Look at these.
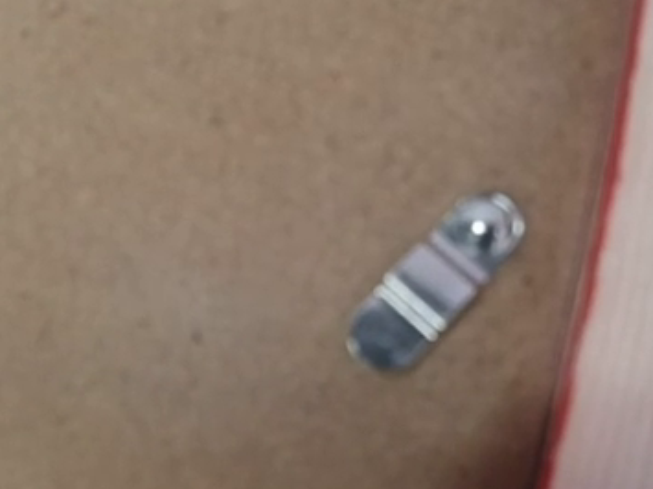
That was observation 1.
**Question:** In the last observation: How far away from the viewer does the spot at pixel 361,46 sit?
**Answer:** 13.0 cm.

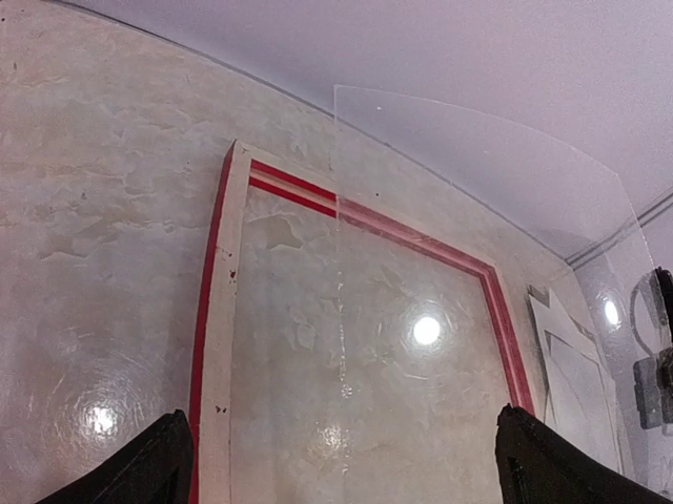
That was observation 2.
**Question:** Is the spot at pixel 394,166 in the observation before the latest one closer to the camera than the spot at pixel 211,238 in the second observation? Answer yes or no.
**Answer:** Yes.

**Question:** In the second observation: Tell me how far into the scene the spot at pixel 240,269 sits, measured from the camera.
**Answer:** 22.9 cm.

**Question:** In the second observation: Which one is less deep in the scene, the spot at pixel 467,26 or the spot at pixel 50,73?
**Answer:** The spot at pixel 50,73.

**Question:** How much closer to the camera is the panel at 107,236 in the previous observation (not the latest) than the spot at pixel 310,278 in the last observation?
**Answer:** 13.8 cm.

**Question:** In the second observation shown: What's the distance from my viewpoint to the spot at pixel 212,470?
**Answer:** 13.8 cm.

